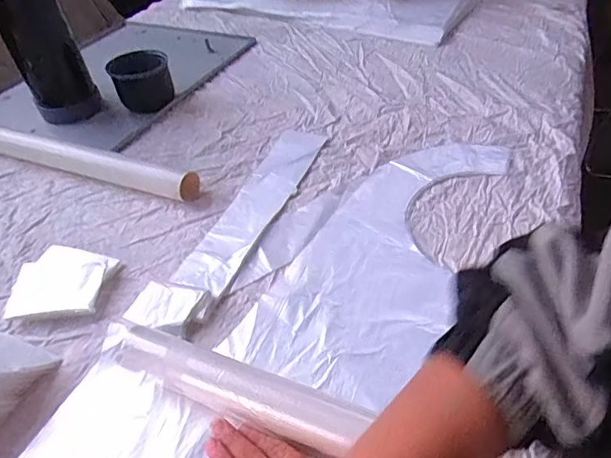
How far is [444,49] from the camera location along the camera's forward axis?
85.9cm

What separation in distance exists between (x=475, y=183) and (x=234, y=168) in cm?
31.2

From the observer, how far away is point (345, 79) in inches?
31.80

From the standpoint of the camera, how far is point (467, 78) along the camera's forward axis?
767 millimetres

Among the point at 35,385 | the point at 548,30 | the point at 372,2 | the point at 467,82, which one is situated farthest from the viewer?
the point at 372,2

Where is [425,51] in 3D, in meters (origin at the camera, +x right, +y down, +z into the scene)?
(0.216, -0.319, 0.851)

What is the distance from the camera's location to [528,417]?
0.25m

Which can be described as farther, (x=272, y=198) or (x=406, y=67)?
(x=406, y=67)

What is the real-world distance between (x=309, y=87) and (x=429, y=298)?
1.525ft

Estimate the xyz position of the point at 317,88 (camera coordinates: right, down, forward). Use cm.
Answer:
(2.1, -23.0, 79.0)

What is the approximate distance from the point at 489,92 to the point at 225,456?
631 mm

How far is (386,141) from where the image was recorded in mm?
667

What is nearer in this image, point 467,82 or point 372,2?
point 467,82

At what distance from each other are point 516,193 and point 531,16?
57.1cm

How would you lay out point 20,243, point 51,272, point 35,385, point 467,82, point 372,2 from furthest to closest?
point 372,2 > point 467,82 > point 20,243 > point 51,272 > point 35,385

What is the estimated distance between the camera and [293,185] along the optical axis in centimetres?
61.0

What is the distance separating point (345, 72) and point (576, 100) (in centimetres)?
37.1

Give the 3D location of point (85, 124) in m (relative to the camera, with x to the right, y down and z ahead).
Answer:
(-0.340, -0.162, 0.775)

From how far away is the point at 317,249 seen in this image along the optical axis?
52.4cm

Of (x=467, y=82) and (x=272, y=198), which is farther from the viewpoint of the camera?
(x=467, y=82)

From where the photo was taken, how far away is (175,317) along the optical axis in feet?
1.51

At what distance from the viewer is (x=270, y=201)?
23.35 inches

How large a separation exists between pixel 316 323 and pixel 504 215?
25.4 cm
